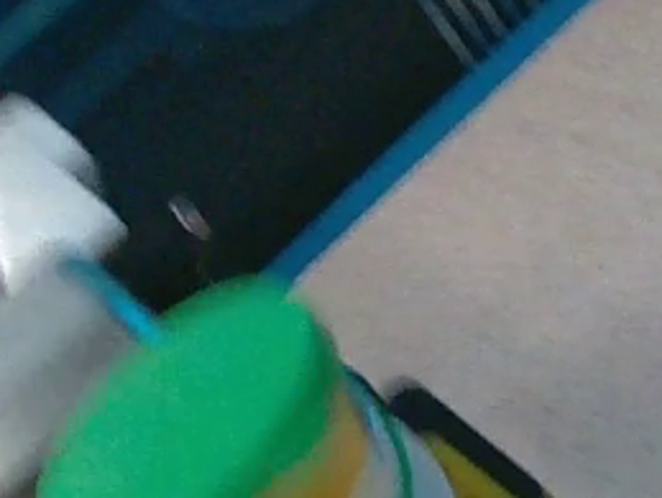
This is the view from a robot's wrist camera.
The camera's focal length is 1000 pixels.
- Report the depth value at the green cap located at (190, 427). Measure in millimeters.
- ~115 millimetres
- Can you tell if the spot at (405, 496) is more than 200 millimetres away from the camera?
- No
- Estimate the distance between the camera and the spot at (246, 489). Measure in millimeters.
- ~107 millimetres
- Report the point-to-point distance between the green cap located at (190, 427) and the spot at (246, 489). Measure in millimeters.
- ~12 millimetres
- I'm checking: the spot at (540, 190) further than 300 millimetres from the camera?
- Yes
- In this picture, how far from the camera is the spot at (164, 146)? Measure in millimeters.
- ~750 millimetres
